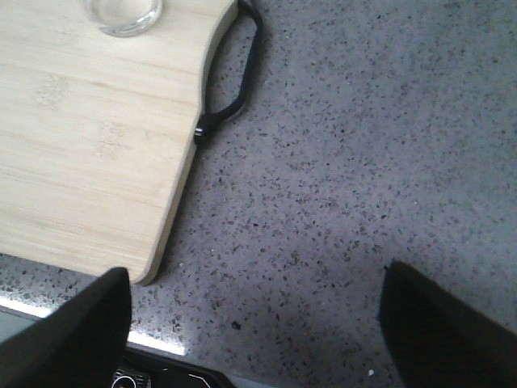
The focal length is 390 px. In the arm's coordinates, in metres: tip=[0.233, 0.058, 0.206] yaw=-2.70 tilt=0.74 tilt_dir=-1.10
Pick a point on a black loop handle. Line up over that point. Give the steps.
Black loop handle: pixel (208, 121)
Going straight down, the gripper lands at: (268, 313)
Error right in the picture ≈ -0.029 m
Error up in the picture ≈ 0.101 m
Picture right, in the arm's axes = (cos(yaw), sin(yaw)) = (cos(-2.70), sin(-2.70)) = (-0.904, -0.427)
Picture up, in the arm's axes = (-sin(yaw), cos(yaw)) = (0.427, -0.904)
Move = error right × picture right + error up × picture up = -0.029 × (-0.904, -0.427) + 0.101 × (0.427, -0.904) = (0.069, -0.079) m
New position = tip + move = (0.233, 0.058) + (0.069, -0.079) = (0.302, -0.021) m
Length of the move = √(0.069² + (-0.079)²) = 0.105 m
Lined up to begin with (within 0.02 m)? 0.105 ≥ 0.02, so no
